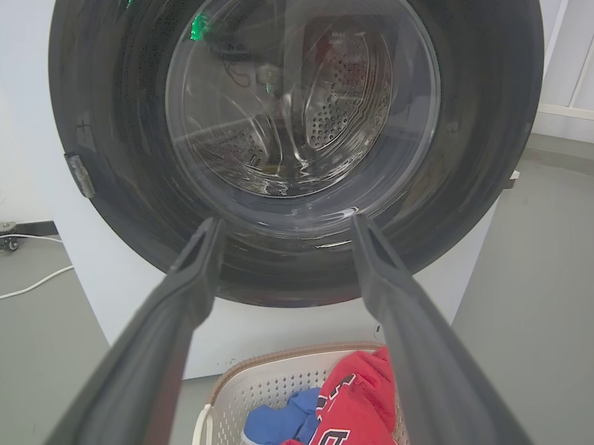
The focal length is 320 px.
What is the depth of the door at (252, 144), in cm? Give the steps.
Physical span ≈ 48.7 cm
Endpoints: (62, 144), (525, 144)
Span in pixels = 525 − 62 = 463 px
Depth = focal length × physical span / span in pixels = 320 × 48.7 / 463 = 33.7 cm
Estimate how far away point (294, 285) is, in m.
0.420
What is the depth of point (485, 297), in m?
0.772
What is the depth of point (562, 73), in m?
1.347
